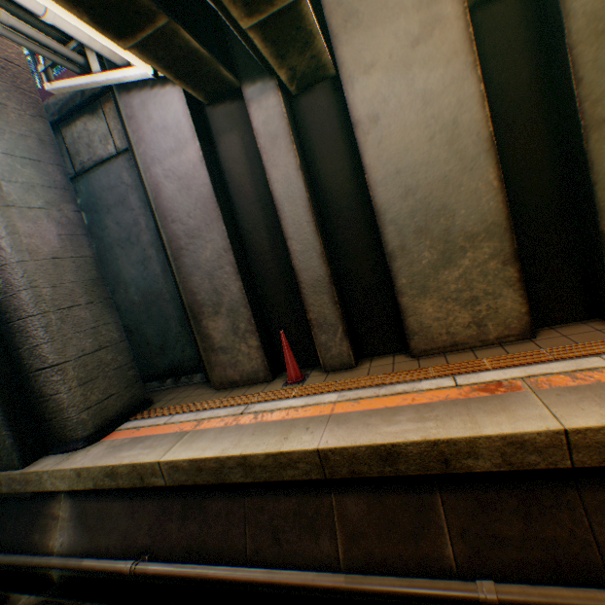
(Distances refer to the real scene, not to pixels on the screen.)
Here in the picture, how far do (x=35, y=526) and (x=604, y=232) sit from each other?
8358 mm

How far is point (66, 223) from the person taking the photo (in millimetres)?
5241

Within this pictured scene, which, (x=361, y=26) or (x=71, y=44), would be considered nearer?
(x=361, y=26)

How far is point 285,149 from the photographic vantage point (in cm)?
443

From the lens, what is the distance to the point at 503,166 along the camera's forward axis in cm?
402

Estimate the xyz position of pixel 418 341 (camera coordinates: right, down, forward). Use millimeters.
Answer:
(1654, 559, 4415)

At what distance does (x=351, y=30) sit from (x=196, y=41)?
192cm

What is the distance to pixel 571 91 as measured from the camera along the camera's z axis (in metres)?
3.43

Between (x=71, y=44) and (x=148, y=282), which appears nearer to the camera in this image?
(x=71, y=44)

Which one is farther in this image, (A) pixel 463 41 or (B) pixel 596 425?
(A) pixel 463 41

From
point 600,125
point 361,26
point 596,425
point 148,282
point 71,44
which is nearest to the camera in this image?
point 596,425

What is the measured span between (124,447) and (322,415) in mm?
2874

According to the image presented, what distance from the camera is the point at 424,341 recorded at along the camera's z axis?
4391 millimetres

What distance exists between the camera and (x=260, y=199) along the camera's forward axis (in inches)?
200

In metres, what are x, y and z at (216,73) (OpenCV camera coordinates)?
(-1.20, -3.21, 4.36)

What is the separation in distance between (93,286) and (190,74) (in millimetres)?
3711

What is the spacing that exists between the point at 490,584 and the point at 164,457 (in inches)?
132

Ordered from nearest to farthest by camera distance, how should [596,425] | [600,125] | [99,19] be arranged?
[596,425] → [99,19] → [600,125]

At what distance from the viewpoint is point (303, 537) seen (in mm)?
3061

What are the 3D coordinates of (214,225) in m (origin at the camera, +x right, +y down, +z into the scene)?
(-1.41, -1.24, 4.99)

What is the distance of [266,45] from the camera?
344 cm

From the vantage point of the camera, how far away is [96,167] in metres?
6.49

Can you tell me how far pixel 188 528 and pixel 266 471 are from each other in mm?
1285
